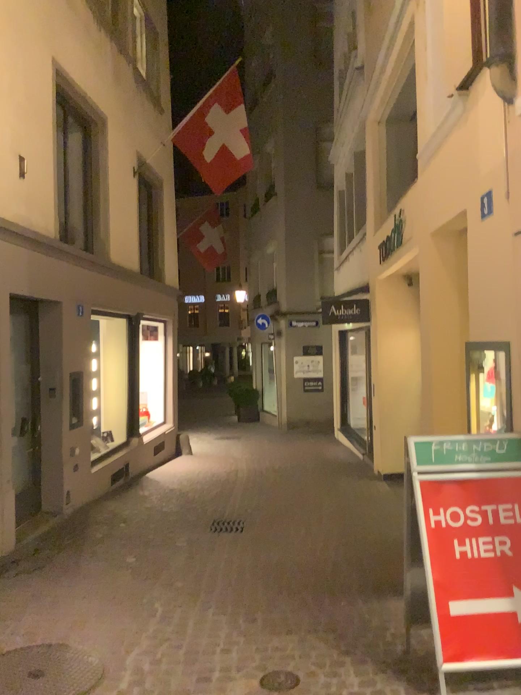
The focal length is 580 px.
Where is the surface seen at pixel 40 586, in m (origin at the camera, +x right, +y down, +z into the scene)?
(-1.58, 1.79, 4.19)

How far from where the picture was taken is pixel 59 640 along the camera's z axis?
329 centimetres

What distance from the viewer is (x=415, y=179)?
4.93 m

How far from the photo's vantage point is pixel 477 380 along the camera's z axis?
4.01 metres

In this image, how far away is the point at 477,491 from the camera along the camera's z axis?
294 cm

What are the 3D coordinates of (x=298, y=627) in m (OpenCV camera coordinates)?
(0.23, 1.70, 3.43)

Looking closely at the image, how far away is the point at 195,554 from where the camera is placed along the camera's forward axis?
497 cm

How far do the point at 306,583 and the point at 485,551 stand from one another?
5.55 ft

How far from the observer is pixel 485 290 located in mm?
3746

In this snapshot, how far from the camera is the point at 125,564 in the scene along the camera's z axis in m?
4.69

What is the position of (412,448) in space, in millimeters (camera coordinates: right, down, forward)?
(803, 567, 3033)

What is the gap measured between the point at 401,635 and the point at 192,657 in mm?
1153

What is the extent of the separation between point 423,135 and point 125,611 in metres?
4.08

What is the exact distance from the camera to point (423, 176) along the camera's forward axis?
482 centimetres

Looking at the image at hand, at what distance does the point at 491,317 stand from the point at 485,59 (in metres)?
1.54

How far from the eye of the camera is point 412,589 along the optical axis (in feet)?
11.4
